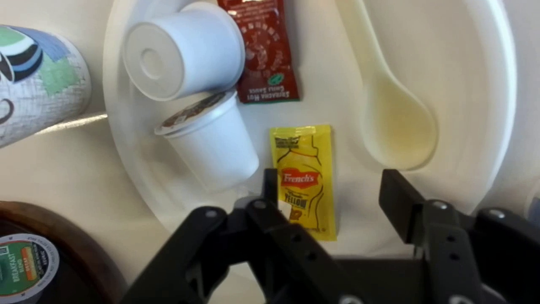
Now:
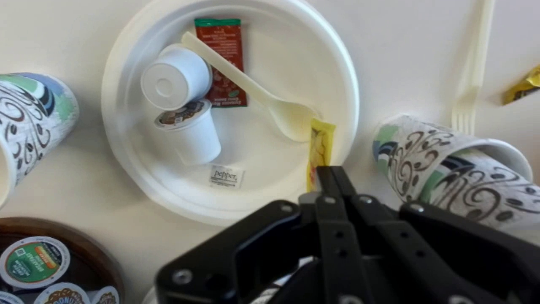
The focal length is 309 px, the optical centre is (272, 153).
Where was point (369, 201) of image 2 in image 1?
on the gripper
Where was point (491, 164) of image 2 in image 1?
out of view
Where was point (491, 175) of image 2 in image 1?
out of view
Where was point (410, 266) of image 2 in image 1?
on the gripper
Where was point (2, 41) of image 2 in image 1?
out of view
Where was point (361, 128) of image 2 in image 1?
[511, 171]
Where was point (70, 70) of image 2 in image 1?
[82, 32]
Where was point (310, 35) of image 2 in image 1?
out of view
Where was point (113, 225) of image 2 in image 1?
[123, 237]
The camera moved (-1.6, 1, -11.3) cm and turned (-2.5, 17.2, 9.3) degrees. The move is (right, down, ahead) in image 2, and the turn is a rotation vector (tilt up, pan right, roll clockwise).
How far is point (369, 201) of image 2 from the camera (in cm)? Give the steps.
In image 1: it moves with the camera, so can't triangulate
Depth ≈ 12.6 cm
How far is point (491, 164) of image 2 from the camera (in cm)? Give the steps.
In image 1: out of view, so can't triangulate
Depth ≈ 19.6 cm
